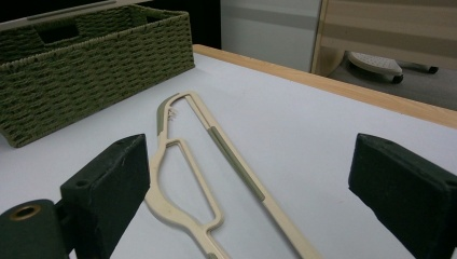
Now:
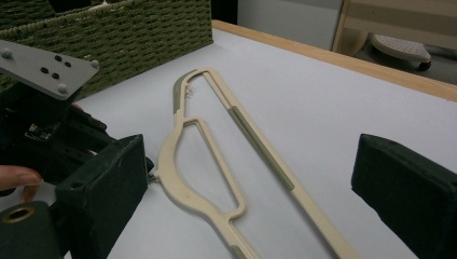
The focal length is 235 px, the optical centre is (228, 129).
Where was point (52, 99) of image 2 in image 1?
moved
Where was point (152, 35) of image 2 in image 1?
[137, 62]
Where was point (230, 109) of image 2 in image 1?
[209, 129]
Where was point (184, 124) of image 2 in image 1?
[167, 145]
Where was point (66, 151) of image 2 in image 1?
moved
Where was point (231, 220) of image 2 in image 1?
[208, 231]
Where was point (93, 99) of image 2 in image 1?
[81, 124]
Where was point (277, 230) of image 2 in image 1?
[250, 237]
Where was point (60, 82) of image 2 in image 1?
moved
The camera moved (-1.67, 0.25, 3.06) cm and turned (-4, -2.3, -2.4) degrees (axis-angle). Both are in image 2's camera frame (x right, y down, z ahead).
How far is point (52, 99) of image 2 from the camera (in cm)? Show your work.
In image 1: it moved, so can't triangulate
Depth by eye: about 18.6 cm
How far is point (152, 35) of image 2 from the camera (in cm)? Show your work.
In image 1: (137, 62)
Lens distortion: small
Corrected for the turn = (137, 62) rotated by (4, 2.3, 2.4) degrees = (149, 41)
Disparity in y = 41 - 35 = 6 px, too small to triangulate
Depth by eye: about 42.0 cm
